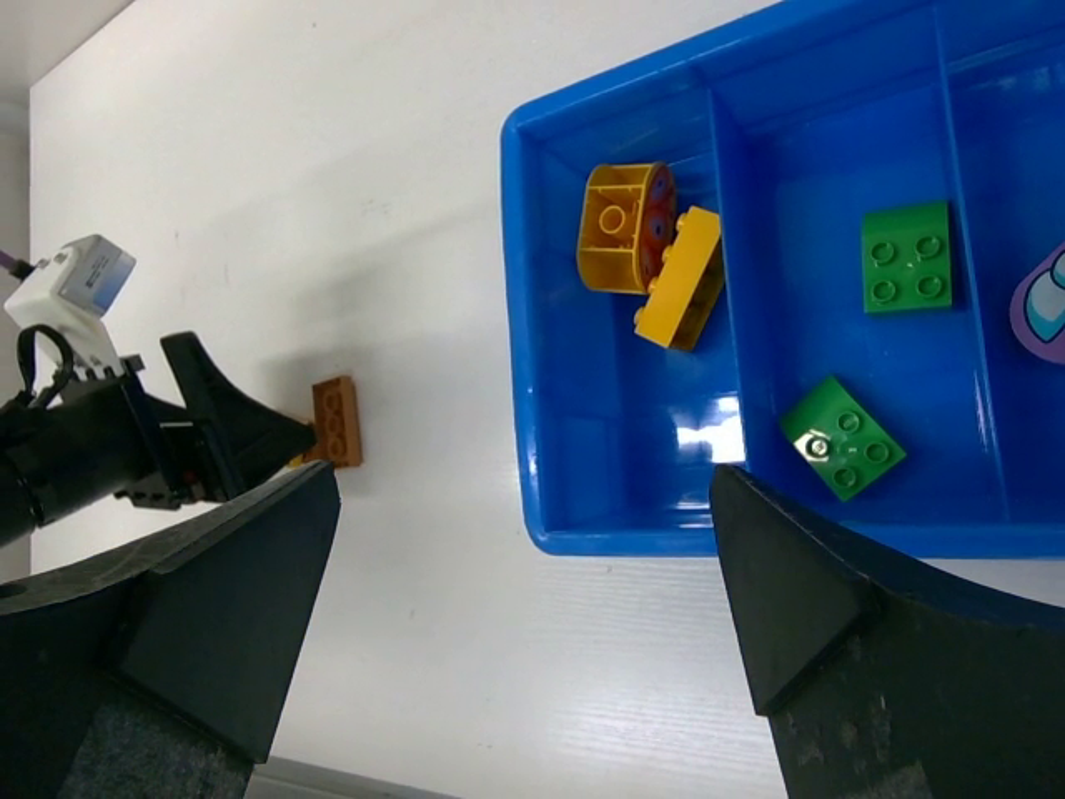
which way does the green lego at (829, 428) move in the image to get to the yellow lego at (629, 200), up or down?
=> up
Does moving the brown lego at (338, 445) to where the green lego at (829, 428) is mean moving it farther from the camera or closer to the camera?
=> closer
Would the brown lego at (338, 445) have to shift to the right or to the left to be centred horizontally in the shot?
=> right
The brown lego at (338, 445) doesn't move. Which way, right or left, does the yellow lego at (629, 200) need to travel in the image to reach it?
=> left
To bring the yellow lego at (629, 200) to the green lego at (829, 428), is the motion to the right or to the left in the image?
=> right
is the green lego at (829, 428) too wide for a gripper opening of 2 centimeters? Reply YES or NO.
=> YES
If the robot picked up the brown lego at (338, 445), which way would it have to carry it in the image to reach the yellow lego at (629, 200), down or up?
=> up
